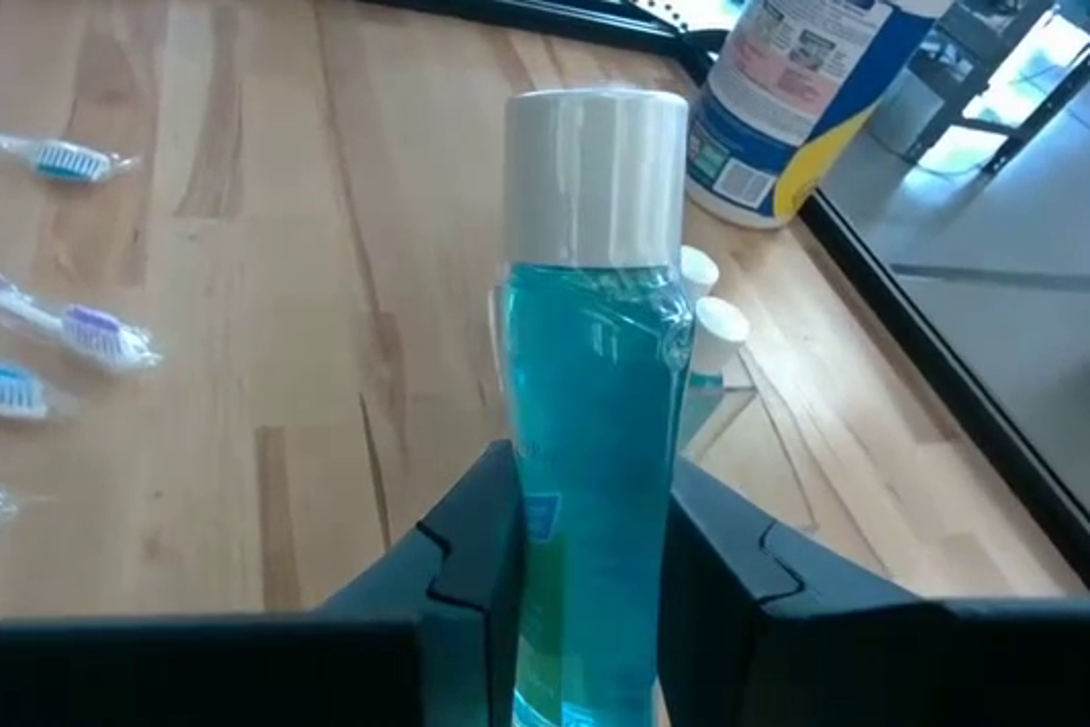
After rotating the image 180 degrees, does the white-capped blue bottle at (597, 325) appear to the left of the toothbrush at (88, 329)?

yes

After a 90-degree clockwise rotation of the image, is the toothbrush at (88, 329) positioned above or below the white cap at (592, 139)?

above

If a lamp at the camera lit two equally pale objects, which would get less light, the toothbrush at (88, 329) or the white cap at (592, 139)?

the toothbrush

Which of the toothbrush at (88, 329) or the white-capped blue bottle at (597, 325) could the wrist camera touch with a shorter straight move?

the white-capped blue bottle

